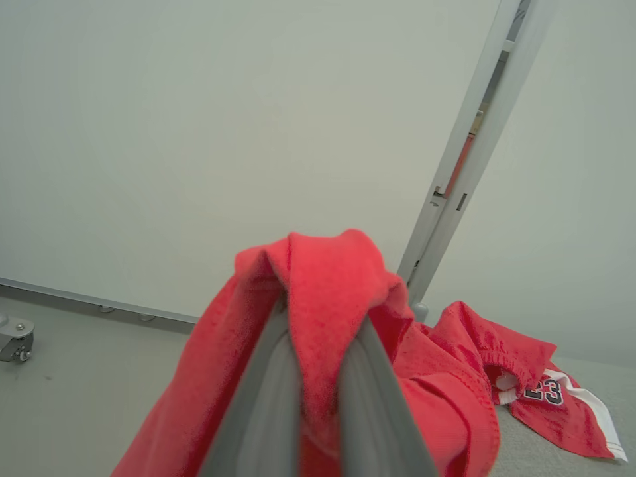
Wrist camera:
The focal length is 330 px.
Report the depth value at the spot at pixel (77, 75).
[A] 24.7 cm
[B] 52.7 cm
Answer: B
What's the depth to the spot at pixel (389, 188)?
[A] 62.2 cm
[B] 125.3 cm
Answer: A
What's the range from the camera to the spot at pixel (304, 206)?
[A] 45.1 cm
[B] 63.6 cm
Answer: B
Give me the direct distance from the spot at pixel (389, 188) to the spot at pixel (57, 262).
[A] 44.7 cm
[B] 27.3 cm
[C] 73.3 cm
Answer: C
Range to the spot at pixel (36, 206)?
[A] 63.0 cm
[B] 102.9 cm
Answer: A
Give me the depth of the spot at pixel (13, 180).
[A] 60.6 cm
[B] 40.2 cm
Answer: A
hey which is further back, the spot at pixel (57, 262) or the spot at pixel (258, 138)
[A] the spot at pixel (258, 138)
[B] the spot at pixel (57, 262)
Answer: B
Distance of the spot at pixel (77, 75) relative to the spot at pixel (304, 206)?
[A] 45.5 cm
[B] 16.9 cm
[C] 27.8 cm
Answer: A
